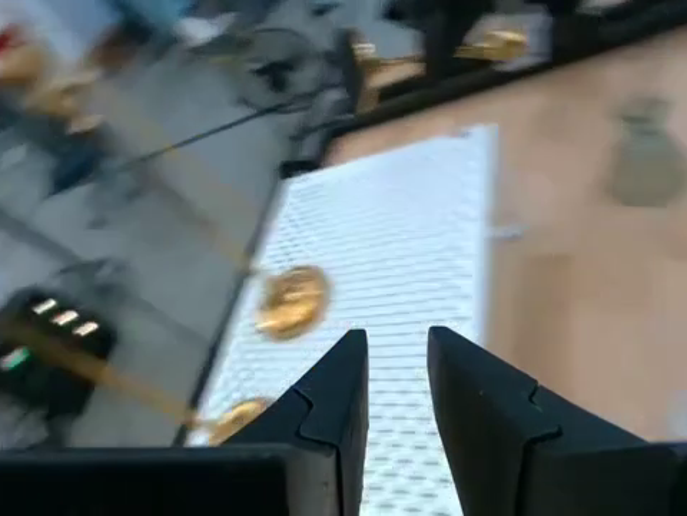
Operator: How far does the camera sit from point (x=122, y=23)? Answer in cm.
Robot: around 507.9 centimeters
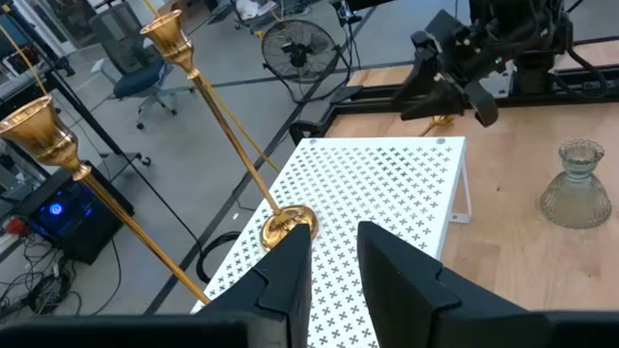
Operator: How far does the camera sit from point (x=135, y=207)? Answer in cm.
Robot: around 248.7 centimeters
